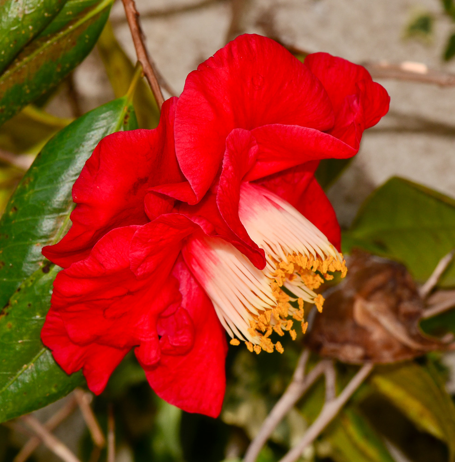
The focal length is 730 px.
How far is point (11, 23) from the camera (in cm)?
17.9
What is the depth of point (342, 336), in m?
0.249
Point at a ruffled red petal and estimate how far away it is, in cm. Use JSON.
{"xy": [243, 102], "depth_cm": 16.4}
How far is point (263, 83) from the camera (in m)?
0.162
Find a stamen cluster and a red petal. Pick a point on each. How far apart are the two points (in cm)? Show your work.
Stamen cluster: at (288, 300), depth ≈ 18.8 cm
Red petal: at (118, 185), depth ≈ 15.9 cm
Difference in the image plane ≈ 4.8 cm
Depth difference = 18.8 − 15.9 = 2.9 cm
Total distance = √(difference in the image plane² + depth difference²) = √(4.8² + 2.9²) = 5.6 cm
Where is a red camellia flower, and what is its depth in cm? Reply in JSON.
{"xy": [208, 221], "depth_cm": 16.6}
